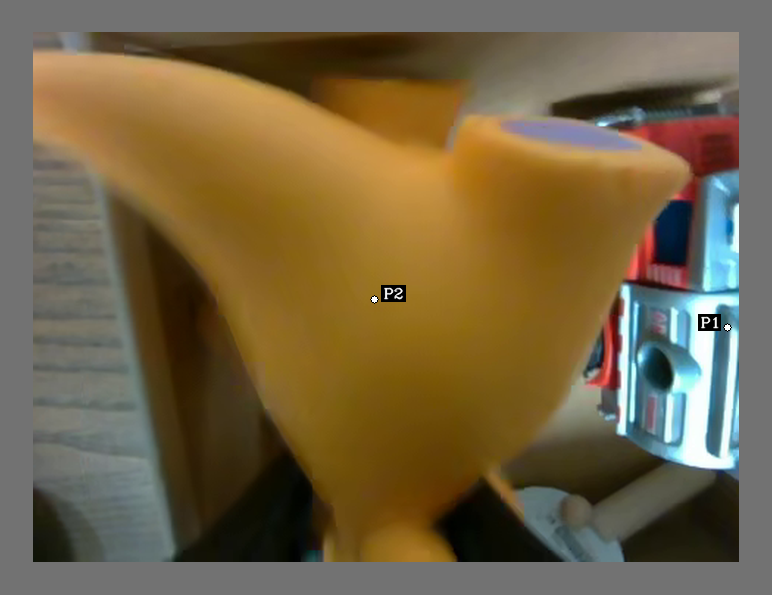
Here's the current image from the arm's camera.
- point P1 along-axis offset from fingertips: 3.1 centimeters
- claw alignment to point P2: Right 0.3 centimeters, up 4.1 centimeters
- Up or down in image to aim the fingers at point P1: Up
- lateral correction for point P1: Right
